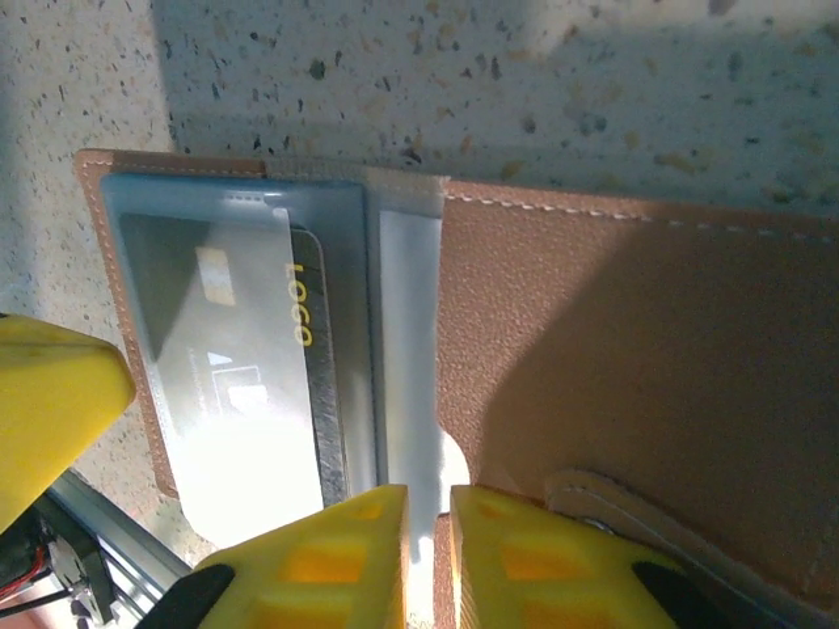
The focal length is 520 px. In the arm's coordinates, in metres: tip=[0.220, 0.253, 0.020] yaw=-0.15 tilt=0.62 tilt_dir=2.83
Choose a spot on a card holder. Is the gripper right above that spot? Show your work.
Card holder: pixel (551, 367)
Going straight down, the gripper lands at: (444, 495)
Gap right in the picture: about 0.018 m
Gap up in the picture: about 0.032 m
Picture right, in the arm's axes = (cos(yaw), sin(yaw)) = (cos(-0.15), sin(-0.15)) = (0.989, -0.149)
Picture up, in the arm's axes = (-sin(yaw), cos(yaw)) = (0.149, 0.989)
Move = gap right * picture right + gap up * picture up = 0.018 * (0.989, -0.149) + 0.032 * (0.149, 0.989) = (0.023, 0.029) m
Target = tip + move = (0.220, 0.253) + (0.023, 0.029) = (0.243, 0.282) m
Distance to move = sqrt(0.023^2 + 0.029^2) = 0.037 m
Lined up (within 0.02 m)? 0.037 >= 0.02, so no
